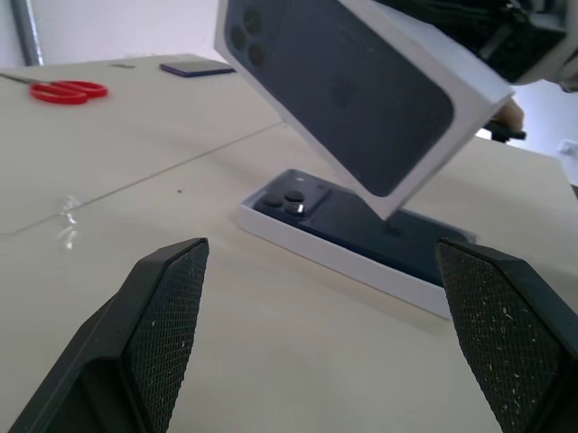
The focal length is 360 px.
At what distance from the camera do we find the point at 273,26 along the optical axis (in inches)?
7.21

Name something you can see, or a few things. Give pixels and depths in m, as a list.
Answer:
- white box [336, 254]: 0.246 m

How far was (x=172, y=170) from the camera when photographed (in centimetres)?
34.1

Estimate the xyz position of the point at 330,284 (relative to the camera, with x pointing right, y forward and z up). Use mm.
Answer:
(28, 239, -45)

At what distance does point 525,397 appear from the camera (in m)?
0.064

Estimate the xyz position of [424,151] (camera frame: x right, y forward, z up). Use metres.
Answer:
(0.063, 0.164, 0.031)

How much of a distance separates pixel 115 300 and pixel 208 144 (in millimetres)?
359

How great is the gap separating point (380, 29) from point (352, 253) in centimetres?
13.8

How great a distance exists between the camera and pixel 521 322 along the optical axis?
0.066 metres

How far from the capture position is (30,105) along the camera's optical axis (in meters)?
0.427

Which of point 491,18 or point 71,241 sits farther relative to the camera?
point 71,241

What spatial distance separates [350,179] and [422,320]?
101 mm

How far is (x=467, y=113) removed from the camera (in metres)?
0.148

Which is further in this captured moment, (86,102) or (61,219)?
(86,102)

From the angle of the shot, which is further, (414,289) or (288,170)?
(288,170)

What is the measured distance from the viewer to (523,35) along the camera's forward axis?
0.173 metres

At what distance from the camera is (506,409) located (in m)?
0.069

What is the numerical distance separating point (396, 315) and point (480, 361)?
5.86 inches
